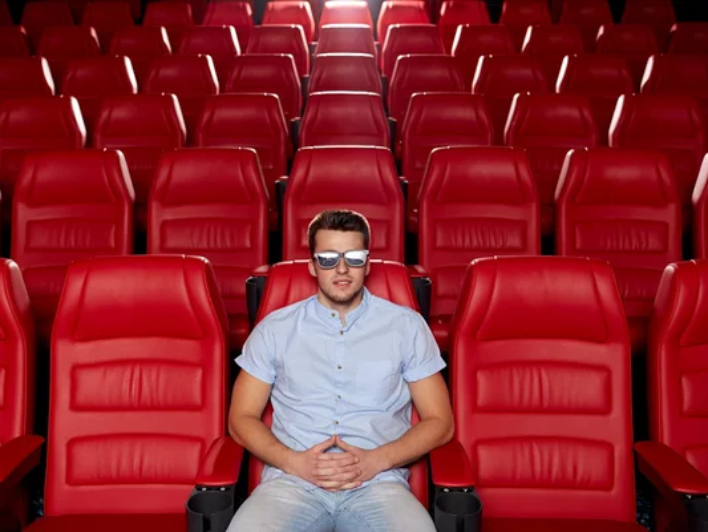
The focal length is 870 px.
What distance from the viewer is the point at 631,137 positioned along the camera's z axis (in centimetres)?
394

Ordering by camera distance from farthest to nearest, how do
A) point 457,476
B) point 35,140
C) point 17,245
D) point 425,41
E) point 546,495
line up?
point 425,41 > point 35,140 > point 17,245 > point 546,495 > point 457,476

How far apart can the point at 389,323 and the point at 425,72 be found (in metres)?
3.35

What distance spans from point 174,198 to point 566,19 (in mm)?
5037

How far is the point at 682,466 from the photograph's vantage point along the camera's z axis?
1661mm

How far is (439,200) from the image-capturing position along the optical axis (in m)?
3.02

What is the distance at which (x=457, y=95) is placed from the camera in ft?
13.4

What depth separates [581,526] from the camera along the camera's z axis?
1782mm

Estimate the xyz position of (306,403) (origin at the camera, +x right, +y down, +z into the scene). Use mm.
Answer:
(-101, 290, 1830)

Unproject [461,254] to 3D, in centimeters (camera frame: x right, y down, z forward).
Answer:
(37, -4, 301)

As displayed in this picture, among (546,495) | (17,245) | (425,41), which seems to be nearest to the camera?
(546,495)

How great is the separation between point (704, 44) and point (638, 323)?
167 inches

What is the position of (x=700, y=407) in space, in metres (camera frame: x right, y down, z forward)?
(0.77, 0.31, 1.92)

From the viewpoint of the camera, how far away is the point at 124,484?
1869 mm

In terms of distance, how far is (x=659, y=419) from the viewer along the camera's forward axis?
1.92m

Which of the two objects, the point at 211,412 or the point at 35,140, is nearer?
the point at 211,412

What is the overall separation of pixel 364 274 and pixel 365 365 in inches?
7.5

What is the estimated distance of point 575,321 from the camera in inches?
74.8

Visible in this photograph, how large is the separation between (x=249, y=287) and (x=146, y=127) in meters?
1.77

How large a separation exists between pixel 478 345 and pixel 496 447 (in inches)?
8.8

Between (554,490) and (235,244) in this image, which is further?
(235,244)

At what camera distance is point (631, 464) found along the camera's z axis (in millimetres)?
1846
